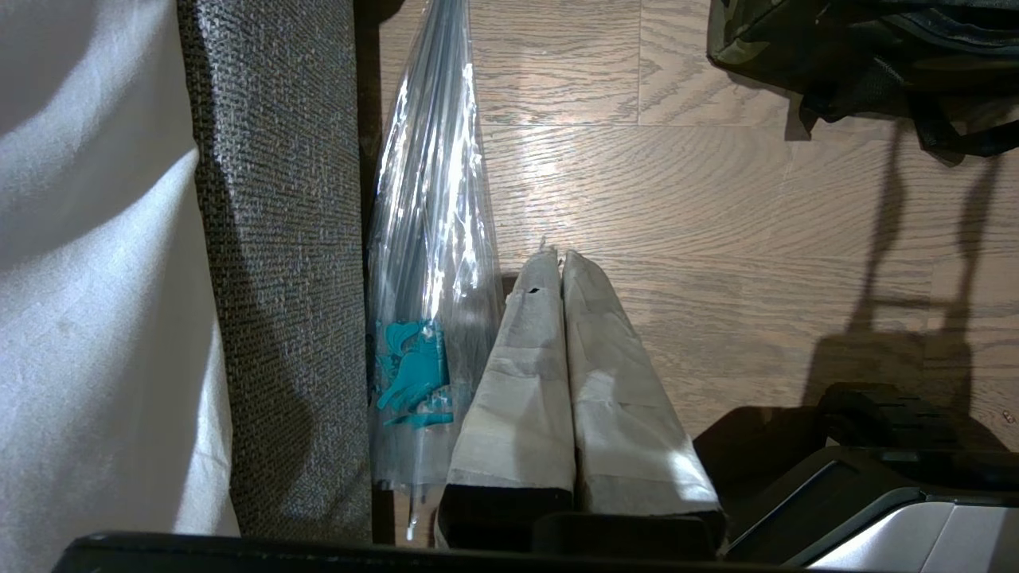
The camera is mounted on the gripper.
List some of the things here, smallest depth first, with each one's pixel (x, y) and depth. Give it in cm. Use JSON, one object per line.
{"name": "white bed sheet", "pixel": [115, 411], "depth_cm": 15.9}
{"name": "black bag", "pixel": [845, 57], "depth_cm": 41.1}
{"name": "clear plastic bag", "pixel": [435, 295], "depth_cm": 47.1}

